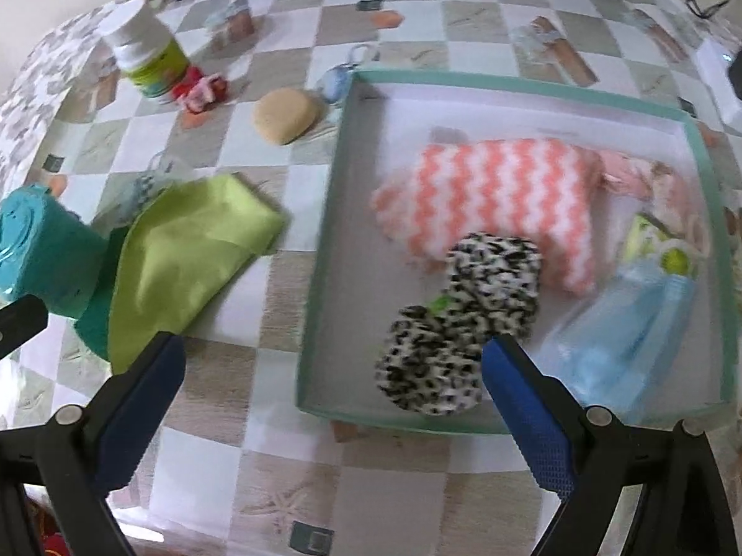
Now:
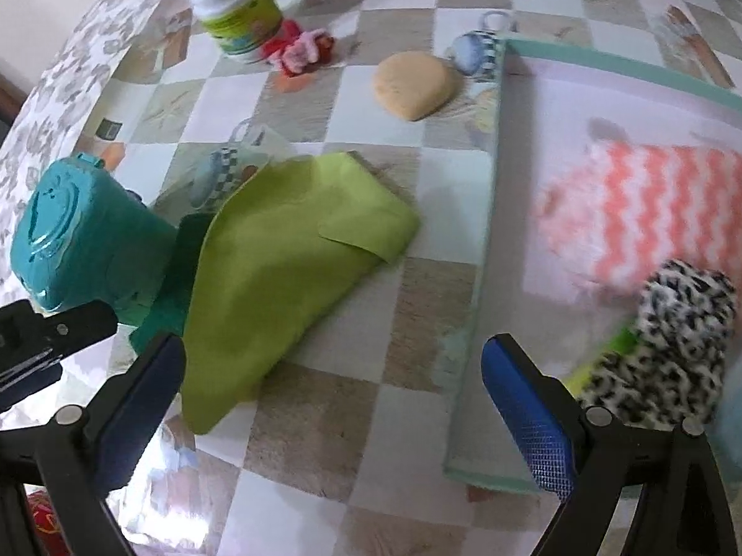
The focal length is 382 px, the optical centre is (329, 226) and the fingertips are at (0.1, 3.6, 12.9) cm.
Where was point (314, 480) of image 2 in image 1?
[215, 430]
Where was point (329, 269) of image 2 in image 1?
[216, 263]
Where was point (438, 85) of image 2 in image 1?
[301, 114]
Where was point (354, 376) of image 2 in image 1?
[238, 344]
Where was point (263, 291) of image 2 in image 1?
[166, 283]
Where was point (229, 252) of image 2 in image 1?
[142, 255]
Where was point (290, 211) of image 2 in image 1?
[188, 221]
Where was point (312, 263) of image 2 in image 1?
[203, 259]
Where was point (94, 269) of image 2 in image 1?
[46, 272]
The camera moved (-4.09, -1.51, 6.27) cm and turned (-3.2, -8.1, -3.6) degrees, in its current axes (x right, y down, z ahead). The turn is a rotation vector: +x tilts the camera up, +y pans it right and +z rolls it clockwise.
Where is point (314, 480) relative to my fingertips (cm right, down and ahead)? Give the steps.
Match in image 1: (215, 430)
Lens distortion: too large to triangulate
Depth ≈ 16.1 cm
Right of the camera ≈ -0.8 cm
Down from the camera ≈ 12.8 cm
Offset = (right, down, depth) - fingertips = (-0.8, 12.8, 16.1) - (0.1, 3.6, 12.9) = (-0.9, 9.2, 3.2) cm
If I closed now, would that point be between the fingertips? no
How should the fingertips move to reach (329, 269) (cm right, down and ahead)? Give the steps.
Match in image 1: (216, 263)
Lens distortion: too large to triangulate
Depth ≈ 18.7 cm
Right of the camera = (x - centre x) * depth / focal length = (329 - 329) * 18.7 / 382 = 0.0 cm
Down from the camera = (y - centre y) * depth / focal length = (269 - 226) * 18.7 / 382 = 2.1 cm
Offset = (right, down, depth) - fingertips = (0.0, 2.1, 18.7) - (0.1, 3.6, 12.9) = (-0.1, -1.5, 5.8) cm
If I closed now, would that point be between the fingertips? no
